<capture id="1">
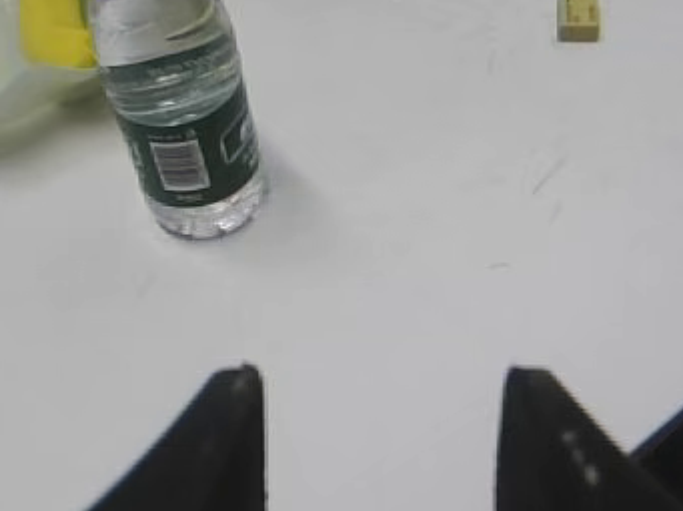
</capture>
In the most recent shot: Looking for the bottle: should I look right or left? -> left
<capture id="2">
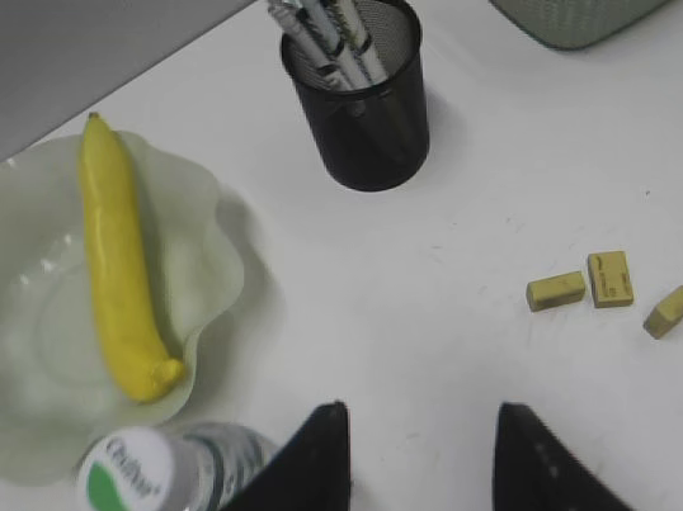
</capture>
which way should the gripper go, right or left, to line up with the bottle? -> left
